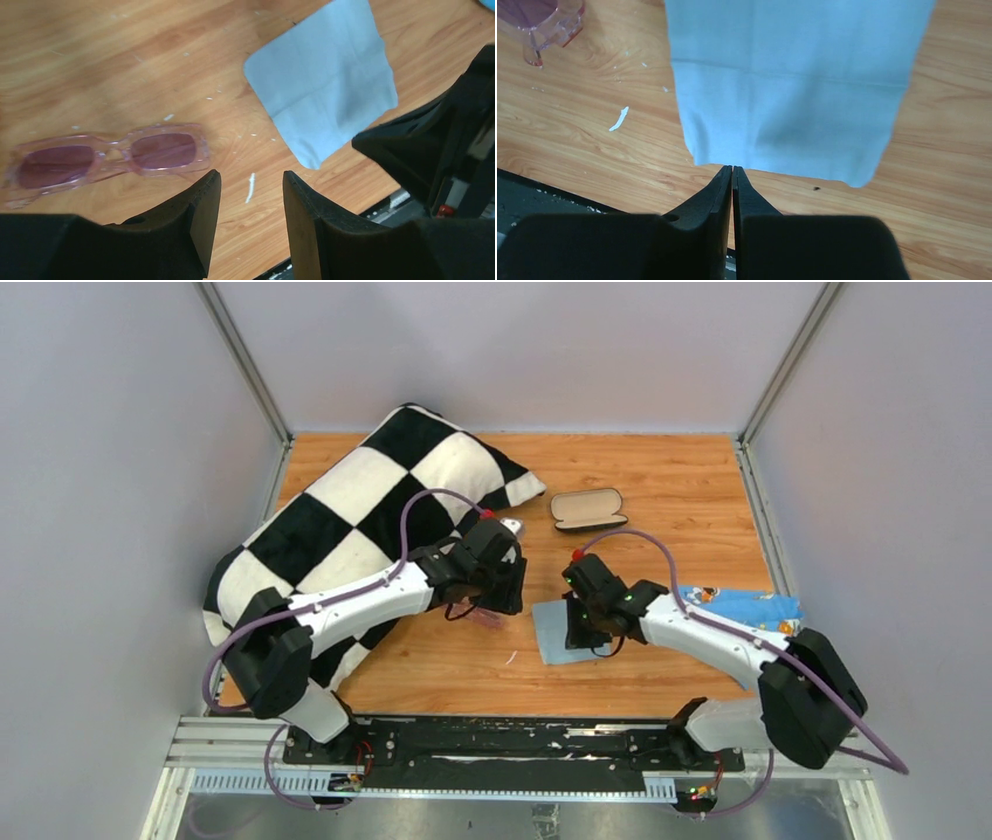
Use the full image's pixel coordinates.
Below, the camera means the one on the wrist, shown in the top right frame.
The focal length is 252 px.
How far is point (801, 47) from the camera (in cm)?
13.9
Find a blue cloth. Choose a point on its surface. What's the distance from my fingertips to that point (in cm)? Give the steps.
Where the fingertips would meet: at (732, 171), depth ≈ 14.9 cm
Blue cloth: at (789, 87), depth ≈ 15.1 cm
Ahead = object depth − fingertip depth = 15.1 − 14.9 = 0.2 cm
Right of the fingertips ≈ 3.4 cm
Down from the fingertips ≈ -5.0 cm
Distance = √(ahead² + right² + down²) = √(0.2² + 3.4² + (-5.0)²) = 6.0 cm
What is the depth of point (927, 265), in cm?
18.8
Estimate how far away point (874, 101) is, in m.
0.142
